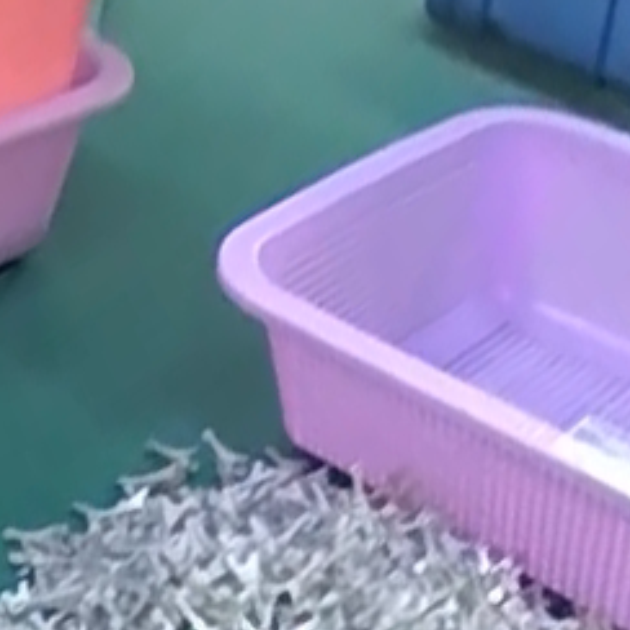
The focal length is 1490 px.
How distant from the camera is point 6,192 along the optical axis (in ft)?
1.700

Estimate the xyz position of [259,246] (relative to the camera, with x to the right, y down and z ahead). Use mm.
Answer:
(-18, -21, 470)

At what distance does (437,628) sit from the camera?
36.0 centimetres

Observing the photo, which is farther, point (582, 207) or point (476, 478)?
point (582, 207)

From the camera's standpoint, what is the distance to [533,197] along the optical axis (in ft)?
1.897

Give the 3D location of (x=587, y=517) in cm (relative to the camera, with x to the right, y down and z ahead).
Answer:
(7.7, 5.8, 42.6)

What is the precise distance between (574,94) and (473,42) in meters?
0.062

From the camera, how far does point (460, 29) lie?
2.711ft

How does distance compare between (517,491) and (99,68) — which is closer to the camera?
(517,491)

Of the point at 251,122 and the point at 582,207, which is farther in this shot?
the point at 251,122

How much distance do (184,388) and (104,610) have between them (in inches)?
6.30

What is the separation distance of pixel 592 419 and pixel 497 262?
0.082 m

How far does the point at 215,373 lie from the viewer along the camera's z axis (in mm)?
547

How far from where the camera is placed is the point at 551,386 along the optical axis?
1.819ft

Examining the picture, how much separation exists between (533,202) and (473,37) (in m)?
0.268

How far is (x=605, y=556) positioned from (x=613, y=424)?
0.372ft

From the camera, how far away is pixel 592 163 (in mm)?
583

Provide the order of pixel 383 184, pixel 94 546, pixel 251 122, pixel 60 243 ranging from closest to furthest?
pixel 94 546 < pixel 383 184 < pixel 60 243 < pixel 251 122

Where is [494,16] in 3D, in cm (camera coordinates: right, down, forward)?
(9.5, -15.9, 81.1)

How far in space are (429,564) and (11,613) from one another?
11.4cm

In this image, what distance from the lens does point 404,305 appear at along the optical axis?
0.557m

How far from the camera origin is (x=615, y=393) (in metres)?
0.557

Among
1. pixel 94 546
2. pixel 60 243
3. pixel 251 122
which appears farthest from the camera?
pixel 251 122
